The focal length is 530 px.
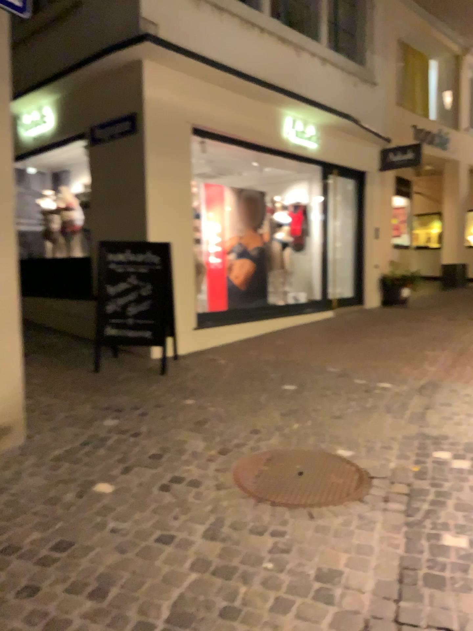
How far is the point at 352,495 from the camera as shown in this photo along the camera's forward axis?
2.65 m

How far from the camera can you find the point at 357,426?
11.8 feet

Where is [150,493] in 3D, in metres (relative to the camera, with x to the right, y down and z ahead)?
(-0.43, 0.93, 2.67)

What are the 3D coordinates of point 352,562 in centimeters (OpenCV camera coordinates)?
(46, 100, 209)

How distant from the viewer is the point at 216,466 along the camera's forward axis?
300 centimetres

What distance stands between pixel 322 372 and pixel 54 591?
3331mm

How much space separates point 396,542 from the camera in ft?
7.29

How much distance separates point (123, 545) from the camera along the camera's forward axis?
7.28 ft

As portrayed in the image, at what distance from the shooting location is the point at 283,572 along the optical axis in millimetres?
2031

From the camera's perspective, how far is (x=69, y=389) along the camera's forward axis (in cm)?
434

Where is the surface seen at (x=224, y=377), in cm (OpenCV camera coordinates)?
(-10, 61, 473)

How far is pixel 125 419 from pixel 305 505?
1.60 m

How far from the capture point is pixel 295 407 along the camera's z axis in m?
3.99

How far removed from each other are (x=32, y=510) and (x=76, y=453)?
629 millimetres

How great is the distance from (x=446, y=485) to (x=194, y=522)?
1282 mm

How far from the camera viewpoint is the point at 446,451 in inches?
123

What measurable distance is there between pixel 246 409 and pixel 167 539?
5.67ft
